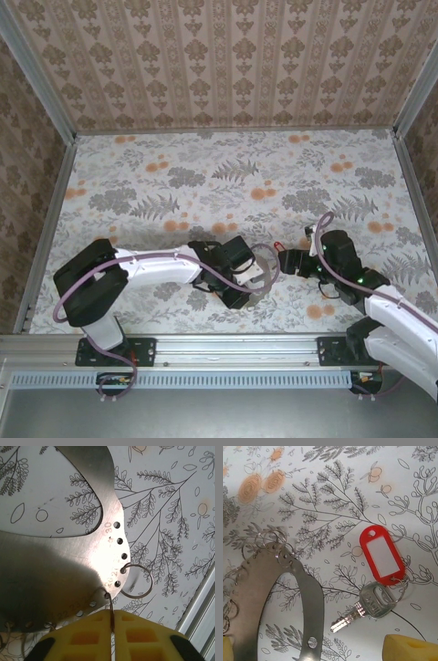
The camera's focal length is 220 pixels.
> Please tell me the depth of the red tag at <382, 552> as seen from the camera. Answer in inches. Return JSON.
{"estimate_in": 6.5}
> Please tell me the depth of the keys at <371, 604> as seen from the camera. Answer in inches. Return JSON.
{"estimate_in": 6.3}
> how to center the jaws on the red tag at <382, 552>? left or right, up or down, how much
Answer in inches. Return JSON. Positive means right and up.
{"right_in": 2.2, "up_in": 0.3}
